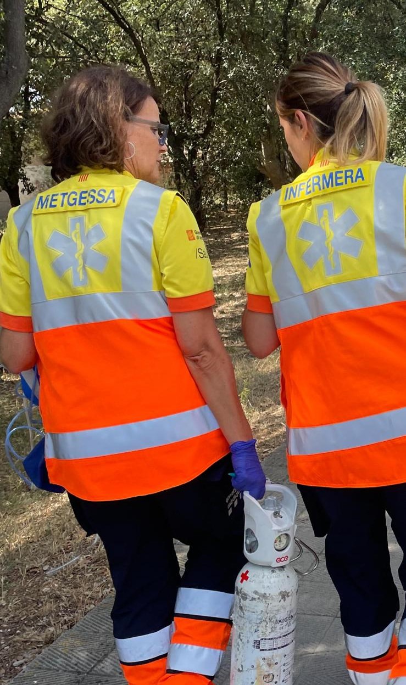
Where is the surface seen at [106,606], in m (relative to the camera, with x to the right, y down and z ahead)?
(-0.42, 1.17, 3.31)

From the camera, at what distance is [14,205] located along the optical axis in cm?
2466

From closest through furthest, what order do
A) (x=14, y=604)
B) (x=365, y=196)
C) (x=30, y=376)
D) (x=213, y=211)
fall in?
(x=365, y=196) → (x=30, y=376) → (x=14, y=604) → (x=213, y=211)

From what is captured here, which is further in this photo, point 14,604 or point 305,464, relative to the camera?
point 14,604

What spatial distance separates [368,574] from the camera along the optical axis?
2170 millimetres

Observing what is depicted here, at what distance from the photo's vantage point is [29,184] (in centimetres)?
2261

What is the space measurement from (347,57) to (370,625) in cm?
1084

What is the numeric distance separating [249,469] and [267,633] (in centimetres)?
45

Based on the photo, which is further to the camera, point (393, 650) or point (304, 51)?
point (304, 51)

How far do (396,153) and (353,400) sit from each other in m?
11.2

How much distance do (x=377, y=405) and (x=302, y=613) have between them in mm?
1433

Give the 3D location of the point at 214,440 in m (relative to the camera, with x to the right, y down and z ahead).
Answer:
(0.03, 0.28, 2.14)

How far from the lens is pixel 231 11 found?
13172 millimetres

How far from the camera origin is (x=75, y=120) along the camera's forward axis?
2.04 metres

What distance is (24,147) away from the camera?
21438mm

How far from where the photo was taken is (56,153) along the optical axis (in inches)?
83.4

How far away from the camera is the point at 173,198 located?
6.62 feet

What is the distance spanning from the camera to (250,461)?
2107 millimetres

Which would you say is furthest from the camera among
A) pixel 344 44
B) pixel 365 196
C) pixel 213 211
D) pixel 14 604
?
pixel 213 211

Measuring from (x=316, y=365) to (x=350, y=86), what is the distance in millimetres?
769

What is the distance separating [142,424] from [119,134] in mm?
794

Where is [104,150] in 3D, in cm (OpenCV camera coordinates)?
(-27, -53, 206)

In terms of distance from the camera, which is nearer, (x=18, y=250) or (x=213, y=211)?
(x=18, y=250)
